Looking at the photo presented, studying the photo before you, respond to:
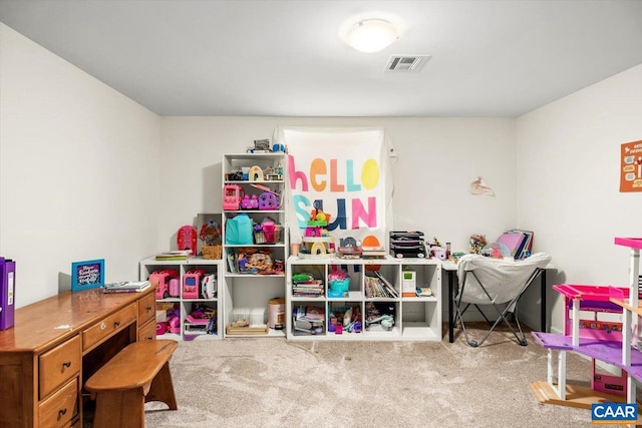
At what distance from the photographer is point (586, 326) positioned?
249 cm

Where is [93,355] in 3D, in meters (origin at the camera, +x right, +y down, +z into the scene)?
(-1.62, 1.01, 2.40)

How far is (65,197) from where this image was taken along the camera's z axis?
96.0 inches

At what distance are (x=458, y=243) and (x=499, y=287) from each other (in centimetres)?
89

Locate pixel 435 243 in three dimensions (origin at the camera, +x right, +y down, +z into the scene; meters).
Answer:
(1.31, 0.33, 3.85)

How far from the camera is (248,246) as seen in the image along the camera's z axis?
349 centimetres

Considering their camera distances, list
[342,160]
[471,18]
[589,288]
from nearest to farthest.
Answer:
1. [471,18]
2. [589,288]
3. [342,160]

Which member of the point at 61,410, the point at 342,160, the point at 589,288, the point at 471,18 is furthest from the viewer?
the point at 342,160

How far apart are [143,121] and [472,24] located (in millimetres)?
3166

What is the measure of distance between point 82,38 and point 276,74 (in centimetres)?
127

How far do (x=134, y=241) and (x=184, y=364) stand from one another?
1.34 meters

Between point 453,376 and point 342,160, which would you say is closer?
point 453,376

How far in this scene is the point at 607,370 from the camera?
2723 millimetres

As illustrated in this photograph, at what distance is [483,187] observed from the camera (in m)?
3.95

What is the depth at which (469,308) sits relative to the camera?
3.94 metres

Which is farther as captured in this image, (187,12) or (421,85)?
(421,85)

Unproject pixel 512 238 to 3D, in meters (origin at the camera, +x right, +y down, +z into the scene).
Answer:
(2.11, 0.27, 3.71)

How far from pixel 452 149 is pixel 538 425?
9.21ft

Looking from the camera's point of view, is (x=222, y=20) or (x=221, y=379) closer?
(x=222, y=20)

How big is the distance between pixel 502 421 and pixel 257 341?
7.11 ft

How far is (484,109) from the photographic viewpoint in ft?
11.9

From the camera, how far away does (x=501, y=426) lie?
2.03m

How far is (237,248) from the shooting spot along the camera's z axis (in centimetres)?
365
